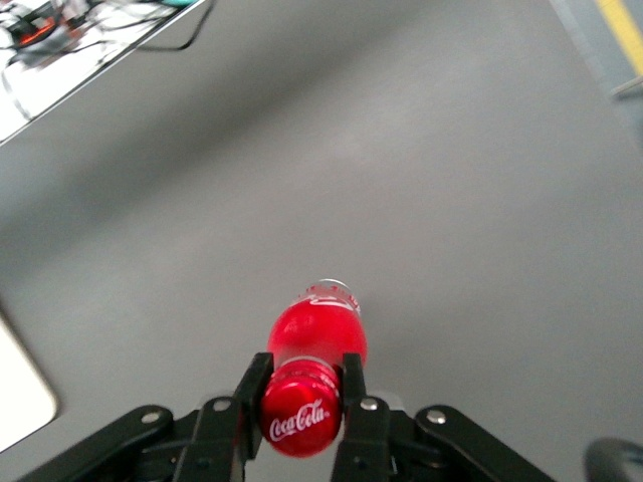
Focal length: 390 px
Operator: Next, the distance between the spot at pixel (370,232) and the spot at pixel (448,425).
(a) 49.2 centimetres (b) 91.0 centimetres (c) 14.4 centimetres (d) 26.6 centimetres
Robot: (a)
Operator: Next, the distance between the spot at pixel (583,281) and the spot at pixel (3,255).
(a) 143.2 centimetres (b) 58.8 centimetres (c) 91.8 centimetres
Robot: (c)
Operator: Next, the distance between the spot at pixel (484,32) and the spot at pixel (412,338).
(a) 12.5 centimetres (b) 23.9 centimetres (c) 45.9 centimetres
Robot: (c)
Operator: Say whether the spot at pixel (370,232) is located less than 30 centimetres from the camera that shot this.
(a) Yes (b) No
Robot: (b)
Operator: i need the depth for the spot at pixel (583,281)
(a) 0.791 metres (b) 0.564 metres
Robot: (b)
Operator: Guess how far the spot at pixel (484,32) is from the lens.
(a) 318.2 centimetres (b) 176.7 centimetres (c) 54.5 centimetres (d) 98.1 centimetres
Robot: (c)
